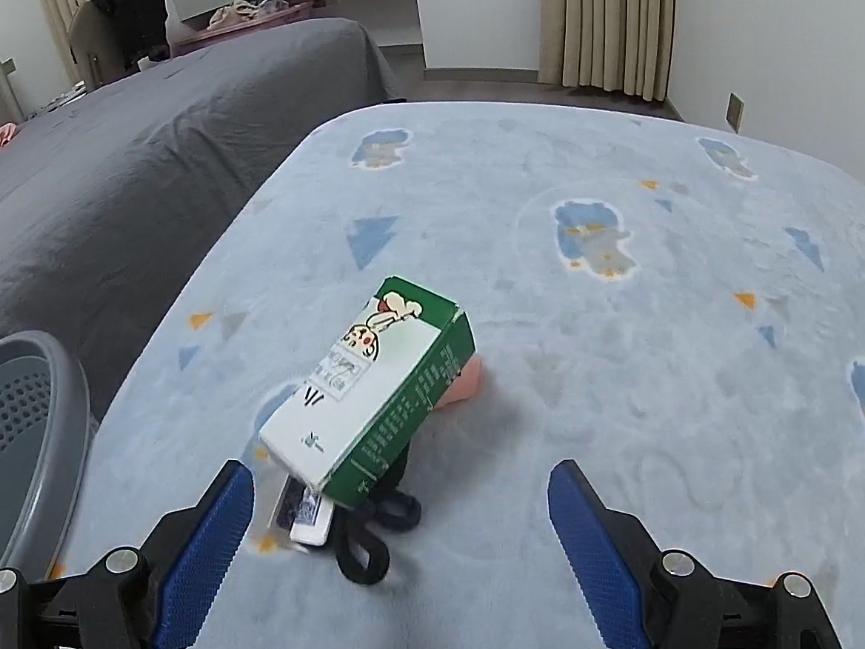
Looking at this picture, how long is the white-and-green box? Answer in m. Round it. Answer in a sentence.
It's about 0.08 m long.
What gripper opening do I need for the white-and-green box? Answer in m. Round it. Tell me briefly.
Around 0.04 m, I'd say.
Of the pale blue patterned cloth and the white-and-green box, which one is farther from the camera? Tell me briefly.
Farther: the pale blue patterned cloth
